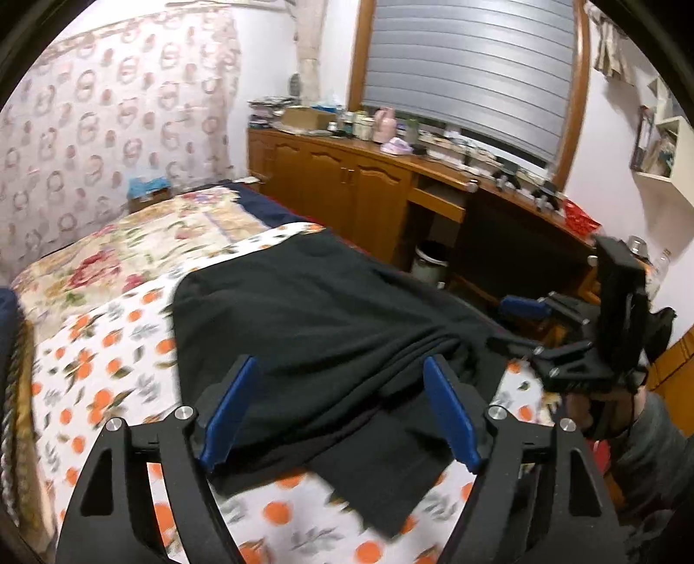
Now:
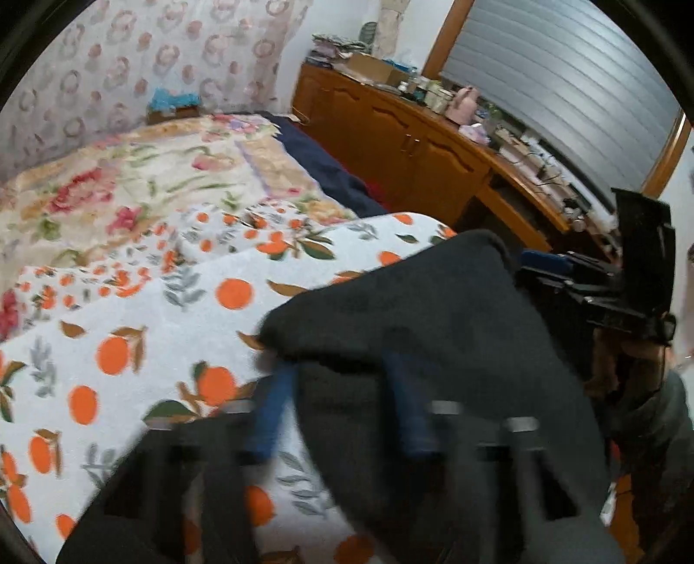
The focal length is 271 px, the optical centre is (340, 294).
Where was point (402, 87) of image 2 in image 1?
[331, 127]
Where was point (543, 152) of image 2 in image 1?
[466, 139]
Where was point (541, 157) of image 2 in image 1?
[464, 145]
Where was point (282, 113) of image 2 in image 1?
[241, 177]
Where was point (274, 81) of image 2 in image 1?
[227, 151]
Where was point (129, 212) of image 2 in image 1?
[136, 277]
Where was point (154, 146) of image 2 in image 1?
[142, 228]
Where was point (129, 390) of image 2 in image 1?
[157, 308]
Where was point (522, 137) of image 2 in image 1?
[444, 133]
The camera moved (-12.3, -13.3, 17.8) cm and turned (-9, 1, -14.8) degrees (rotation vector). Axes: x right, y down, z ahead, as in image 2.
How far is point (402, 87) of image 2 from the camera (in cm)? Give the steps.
Same point in image 1: (331, 127)
Lens distortion: too large to triangulate
Depth by eye: about 120.4 cm
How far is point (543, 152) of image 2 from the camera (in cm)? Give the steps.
Same point in image 1: (466, 139)
Lens distortion: too large to triangulate
Depth by eye: about 96.8 cm
